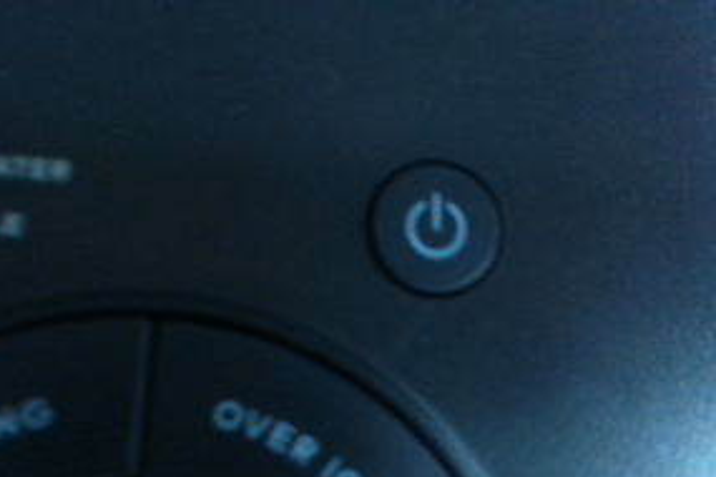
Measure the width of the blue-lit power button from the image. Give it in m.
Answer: 0.012 meters
